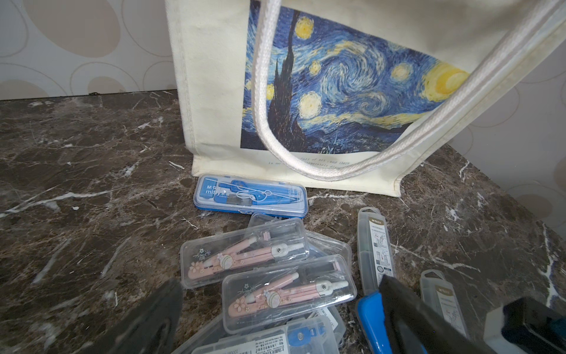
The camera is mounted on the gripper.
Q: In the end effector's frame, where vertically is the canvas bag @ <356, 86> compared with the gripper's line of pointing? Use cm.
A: Up 7.2 centimeters
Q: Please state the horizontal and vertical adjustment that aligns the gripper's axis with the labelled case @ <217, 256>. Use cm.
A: Left 6.8 centimeters, then down 7.8 centimeters
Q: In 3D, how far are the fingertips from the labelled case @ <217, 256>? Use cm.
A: About 13.8 centimeters
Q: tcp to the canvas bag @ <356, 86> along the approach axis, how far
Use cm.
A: About 18.0 centimeters
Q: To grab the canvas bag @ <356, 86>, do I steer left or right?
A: Right
